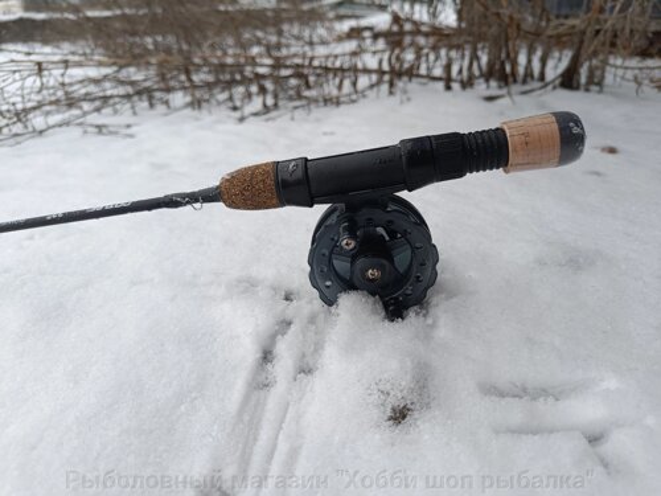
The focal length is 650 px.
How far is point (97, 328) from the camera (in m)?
0.392
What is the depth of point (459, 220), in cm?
48.1
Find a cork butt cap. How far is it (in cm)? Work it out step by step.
Position in the image: (544, 140)
Edge pixels: (509, 148), (584, 132)
Span in pixels = √((584 − 509)² + (148 − 132)²) = 77 px
Actual span ≈ 3.7 cm
Distance = focal length × actual span / span in pixels = 650 × 3.7 / 77 = 31.2 cm
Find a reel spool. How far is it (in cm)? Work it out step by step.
Position in the image: (374, 253)
Edge pixels: (312, 244), (436, 263)
Span in pixels = √((436 − 312)² + (263 − 244)²) = 125 px
Actual span ≈ 6.7 cm
Distance = focal length × actual span / span in pixels = 650 × 6.7 / 125 = 34.8 cm
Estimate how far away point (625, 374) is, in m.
0.330
